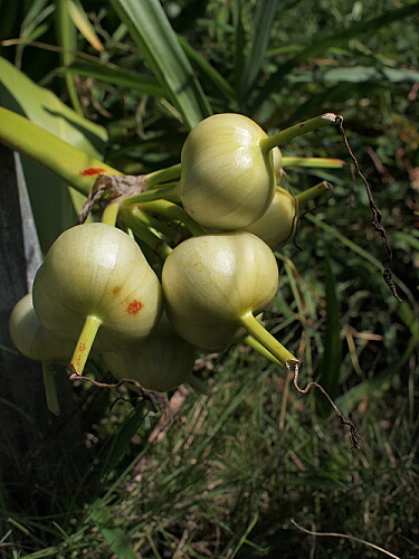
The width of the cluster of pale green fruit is 0.08 metres.
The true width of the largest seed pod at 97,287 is 0.04 metres.
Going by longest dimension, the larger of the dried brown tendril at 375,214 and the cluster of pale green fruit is the cluster of pale green fruit.
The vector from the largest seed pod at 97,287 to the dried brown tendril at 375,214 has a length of 0.10 metres.
